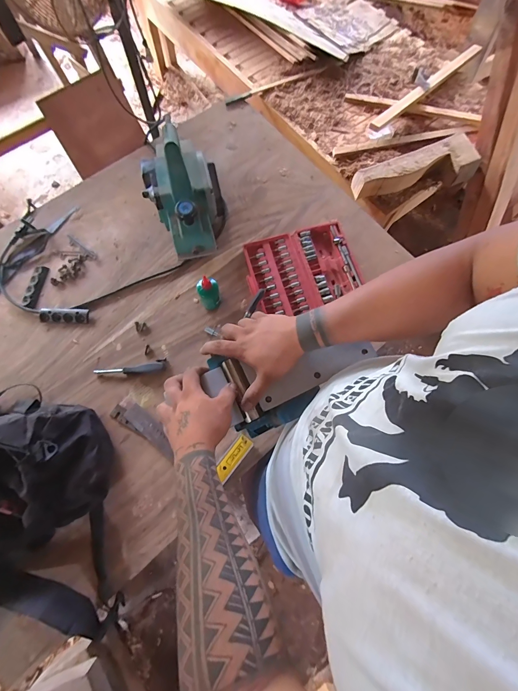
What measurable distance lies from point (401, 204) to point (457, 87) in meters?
0.937

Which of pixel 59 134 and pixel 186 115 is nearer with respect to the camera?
pixel 59 134

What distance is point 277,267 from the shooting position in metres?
0.711

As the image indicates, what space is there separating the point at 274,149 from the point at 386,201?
62.6 centimetres

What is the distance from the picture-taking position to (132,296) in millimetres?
694

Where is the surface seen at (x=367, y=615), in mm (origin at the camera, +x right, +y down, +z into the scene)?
(57, 141, 153)

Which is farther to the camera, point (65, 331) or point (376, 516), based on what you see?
point (65, 331)

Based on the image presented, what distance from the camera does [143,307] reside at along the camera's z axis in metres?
0.684

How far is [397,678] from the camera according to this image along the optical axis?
0.127m

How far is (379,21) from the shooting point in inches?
63.01

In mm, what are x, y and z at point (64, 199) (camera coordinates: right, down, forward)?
(-506, -380, 761)

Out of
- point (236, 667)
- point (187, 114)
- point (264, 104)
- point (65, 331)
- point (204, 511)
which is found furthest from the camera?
point (187, 114)

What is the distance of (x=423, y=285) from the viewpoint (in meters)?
0.369

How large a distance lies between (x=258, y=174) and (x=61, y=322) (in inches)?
24.61

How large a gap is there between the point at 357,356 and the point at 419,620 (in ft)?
1.240

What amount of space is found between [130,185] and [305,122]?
0.966 m

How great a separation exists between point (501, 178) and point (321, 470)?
167.7 cm

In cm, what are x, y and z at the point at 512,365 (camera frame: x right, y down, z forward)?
(14.6, 1.1, 16.8)

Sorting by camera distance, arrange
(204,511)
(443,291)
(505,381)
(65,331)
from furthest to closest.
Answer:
(65,331) > (443,291) > (204,511) > (505,381)

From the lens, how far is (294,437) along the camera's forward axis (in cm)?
40.6

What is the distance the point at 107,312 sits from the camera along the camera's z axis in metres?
0.681

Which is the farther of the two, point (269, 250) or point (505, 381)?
point (269, 250)

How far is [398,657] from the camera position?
131 mm
